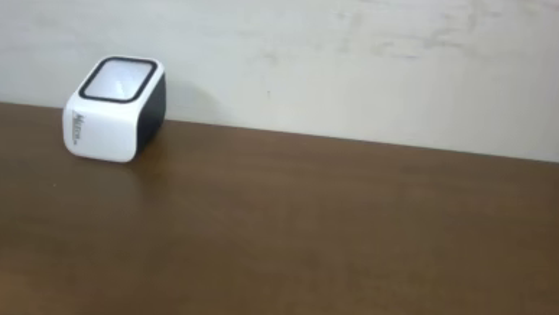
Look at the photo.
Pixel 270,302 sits 35 cm from the camera.
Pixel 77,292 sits 34 cm from the camera.
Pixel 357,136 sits 63 cm from the camera.
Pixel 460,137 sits 62 cm from the camera.
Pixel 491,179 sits 56 cm from the camera.
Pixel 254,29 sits 59 cm from the camera.
